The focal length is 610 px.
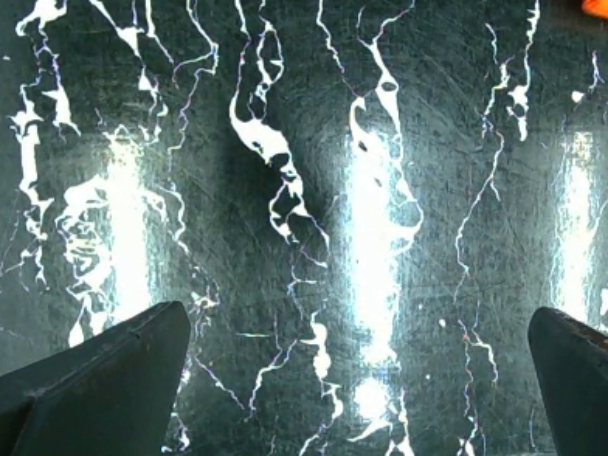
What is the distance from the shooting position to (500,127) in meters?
0.291

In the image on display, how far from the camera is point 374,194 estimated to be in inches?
11.47

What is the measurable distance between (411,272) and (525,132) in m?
0.090

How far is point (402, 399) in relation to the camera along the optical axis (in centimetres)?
31.1

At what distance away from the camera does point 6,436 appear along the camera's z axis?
0.079 m

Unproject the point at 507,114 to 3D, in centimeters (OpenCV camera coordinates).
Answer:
(10.0, -5.6, 29.1)

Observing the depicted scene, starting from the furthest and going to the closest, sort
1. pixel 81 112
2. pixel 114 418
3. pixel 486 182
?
pixel 486 182, pixel 81 112, pixel 114 418

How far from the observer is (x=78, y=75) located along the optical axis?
10.68 inches

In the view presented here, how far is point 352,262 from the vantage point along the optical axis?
29.6 cm

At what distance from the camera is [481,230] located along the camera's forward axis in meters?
0.299

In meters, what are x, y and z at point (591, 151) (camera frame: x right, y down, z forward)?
(0.148, -0.040, 0.298)

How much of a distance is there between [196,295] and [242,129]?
0.265 feet

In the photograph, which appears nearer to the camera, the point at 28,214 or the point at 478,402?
the point at 28,214

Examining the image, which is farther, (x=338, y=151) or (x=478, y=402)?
(x=478, y=402)

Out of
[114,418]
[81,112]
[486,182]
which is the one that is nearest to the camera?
[114,418]

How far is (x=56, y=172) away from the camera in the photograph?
0.277m

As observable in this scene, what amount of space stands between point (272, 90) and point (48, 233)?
4.66 inches

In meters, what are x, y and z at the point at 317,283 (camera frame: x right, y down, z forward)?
(0.007, 0.027, 0.296)

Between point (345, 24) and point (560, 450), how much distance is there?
212 mm

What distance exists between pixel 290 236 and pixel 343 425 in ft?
0.340

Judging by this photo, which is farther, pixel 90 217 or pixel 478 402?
pixel 478 402

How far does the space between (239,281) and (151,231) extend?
0.152 ft

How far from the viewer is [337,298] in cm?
29.8
